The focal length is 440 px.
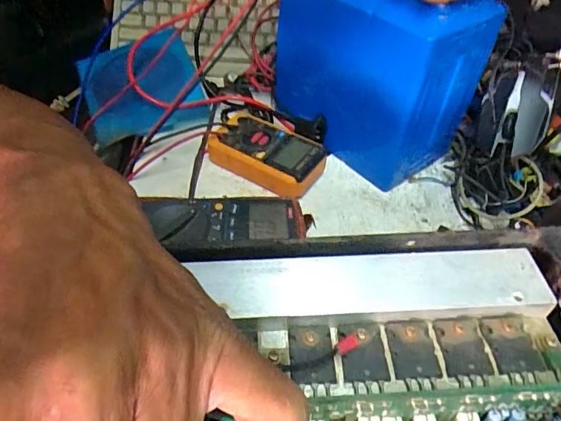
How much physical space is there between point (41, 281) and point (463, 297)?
176 millimetres

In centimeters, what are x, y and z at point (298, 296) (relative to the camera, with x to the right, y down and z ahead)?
(0.8, 4.1, 20.8)

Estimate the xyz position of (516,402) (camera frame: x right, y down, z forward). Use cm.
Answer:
(10.3, 8.4, 19.1)

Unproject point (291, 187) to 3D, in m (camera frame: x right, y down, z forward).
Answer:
(0.011, -0.022, 0.421)

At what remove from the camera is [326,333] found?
204mm

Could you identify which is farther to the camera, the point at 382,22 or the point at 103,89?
the point at 103,89

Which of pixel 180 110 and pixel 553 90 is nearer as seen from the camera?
pixel 553 90

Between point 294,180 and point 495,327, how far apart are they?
0.792 ft

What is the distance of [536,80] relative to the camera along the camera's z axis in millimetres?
400

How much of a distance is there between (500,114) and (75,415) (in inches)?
16.34

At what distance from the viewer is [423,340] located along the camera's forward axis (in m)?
0.200

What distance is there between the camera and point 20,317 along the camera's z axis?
0.419 feet

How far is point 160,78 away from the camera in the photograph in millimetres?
546

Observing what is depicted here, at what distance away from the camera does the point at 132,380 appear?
122 millimetres

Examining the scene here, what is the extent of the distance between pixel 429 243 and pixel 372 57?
259mm

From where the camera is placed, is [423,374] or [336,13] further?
[336,13]

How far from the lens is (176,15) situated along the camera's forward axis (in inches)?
22.66

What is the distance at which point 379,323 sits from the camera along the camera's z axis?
20.8 centimetres

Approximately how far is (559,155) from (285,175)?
0.258 m

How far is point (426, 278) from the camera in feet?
0.707

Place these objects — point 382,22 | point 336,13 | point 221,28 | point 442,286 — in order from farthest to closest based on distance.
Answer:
point 221,28, point 336,13, point 382,22, point 442,286

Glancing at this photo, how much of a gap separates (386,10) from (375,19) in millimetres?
11

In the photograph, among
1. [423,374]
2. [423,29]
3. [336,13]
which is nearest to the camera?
[423,374]
